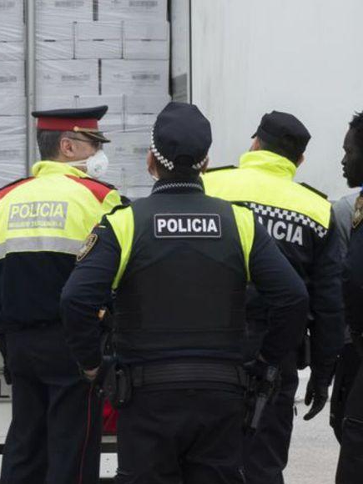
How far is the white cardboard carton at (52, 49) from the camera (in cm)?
1304.7
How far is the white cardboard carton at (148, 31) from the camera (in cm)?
1306.2
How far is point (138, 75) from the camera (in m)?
13.102
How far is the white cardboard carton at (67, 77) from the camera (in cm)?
1304.7
